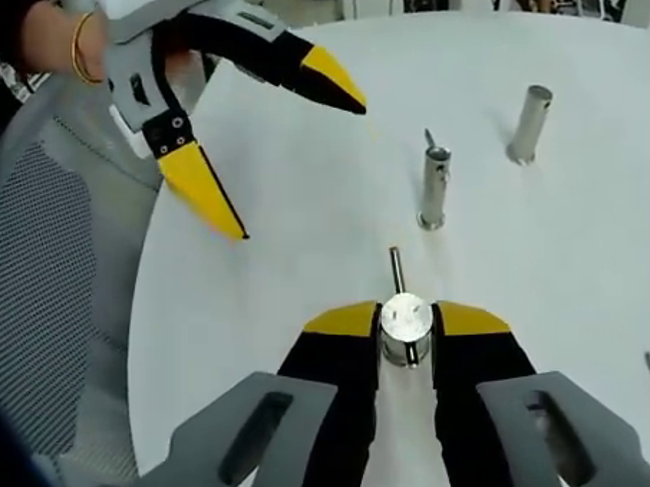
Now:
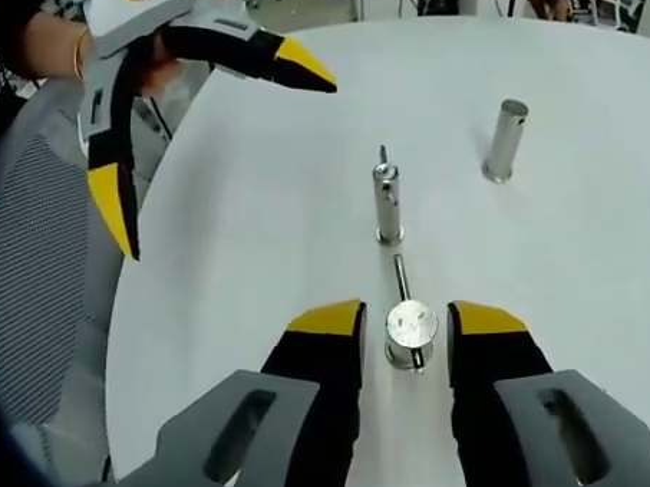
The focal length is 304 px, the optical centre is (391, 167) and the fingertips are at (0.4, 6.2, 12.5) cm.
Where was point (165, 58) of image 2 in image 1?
[180, 49]
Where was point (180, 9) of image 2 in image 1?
out of view
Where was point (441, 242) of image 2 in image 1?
[478, 224]
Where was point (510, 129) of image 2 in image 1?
[536, 113]
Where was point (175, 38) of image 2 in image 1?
[193, 28]
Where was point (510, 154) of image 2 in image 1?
[534, 138]
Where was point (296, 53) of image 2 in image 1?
[321, 62]
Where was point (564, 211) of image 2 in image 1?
[586, 190]
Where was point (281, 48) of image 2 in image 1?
[309, 55]
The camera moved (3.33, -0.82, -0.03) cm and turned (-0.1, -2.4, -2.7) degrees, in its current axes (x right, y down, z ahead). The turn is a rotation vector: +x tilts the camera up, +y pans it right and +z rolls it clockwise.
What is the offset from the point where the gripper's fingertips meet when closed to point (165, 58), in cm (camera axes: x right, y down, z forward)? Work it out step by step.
In image 1: (180, 49)
Lens distortion: too large to triangulate
Estimated depth ≈ 16.4 cm
Right of the camera ≈ -16.3 cm
Down from the camera ≈ -7.9 cm
Offset = (right, down, depth) − fingertips = (-16.3, -7.9, 16.4) − (0.4, 6.2, 12.5) = (-16.7, -14.1, 3.9) cm
Between the fingers? no
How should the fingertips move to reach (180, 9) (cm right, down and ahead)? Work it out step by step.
In image 1: out of view, so can't triangulate
Estimated depth ≈ 14.5 cm
Right of the camera ≈ -14.1 cm
Down from the camera ≈ -10.5 cm
Offset = (right, down, depth) − fingertips = (-14.1, -10.5, 14.5) − (0.4, 6.2, 12.5) = (-14.5, -16.7, 2.0) cm
Between the fingers? no
